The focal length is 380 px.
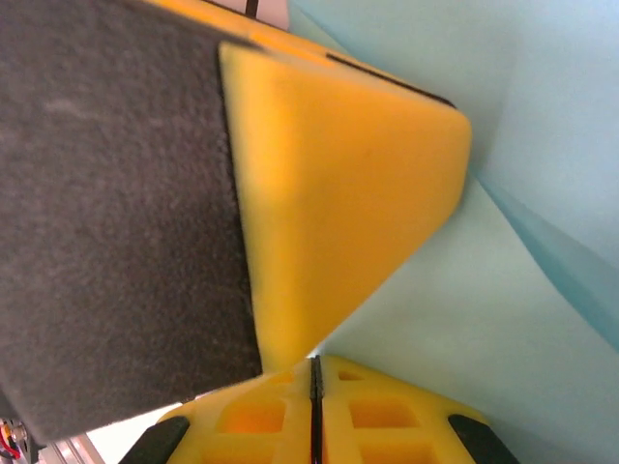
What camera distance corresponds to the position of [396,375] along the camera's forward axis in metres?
0.080

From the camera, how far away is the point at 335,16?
0.075 metres

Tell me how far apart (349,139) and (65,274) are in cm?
3.0

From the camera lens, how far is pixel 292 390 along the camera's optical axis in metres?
0.072

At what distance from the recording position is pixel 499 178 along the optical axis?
2.44 inches

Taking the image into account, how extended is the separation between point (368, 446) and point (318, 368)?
0.083 ft

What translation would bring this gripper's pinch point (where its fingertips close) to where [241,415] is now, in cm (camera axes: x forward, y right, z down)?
(-2.3, -1.5, -0.1)

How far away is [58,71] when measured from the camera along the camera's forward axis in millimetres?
29

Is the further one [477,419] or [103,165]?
[477,419]

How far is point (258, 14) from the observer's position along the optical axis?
87 millimetres

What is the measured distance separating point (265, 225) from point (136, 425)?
0.178 metres

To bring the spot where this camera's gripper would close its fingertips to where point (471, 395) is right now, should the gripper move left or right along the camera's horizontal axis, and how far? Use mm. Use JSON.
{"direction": "right", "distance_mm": 28}

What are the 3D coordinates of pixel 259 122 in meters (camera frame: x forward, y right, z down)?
(0.032, -0.004, -0.010)

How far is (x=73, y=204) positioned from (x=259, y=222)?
0.65 inches

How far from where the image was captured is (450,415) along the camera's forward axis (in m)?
0.063

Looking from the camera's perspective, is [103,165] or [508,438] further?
[508,438]

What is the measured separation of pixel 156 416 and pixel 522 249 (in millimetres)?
156

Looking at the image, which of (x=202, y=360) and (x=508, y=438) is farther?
(x=508, y=438)

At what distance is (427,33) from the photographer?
65 millimetres

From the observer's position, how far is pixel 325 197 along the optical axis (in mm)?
38

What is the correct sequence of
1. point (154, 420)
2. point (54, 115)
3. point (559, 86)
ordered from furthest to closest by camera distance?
point (154, 420), point (559, 86), point (54, 115)

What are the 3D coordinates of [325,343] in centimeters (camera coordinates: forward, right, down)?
(9.2, 0.4, 2.6)

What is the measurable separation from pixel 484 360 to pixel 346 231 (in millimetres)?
44

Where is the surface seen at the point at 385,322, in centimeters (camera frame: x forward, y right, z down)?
(8.0, 1.6, 1.8)

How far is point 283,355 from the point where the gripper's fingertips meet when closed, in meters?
0.054

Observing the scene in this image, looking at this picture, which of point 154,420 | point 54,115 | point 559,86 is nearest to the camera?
point 54,115

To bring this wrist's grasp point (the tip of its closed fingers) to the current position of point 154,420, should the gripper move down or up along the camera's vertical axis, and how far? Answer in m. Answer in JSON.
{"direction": "down", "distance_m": 0.043}
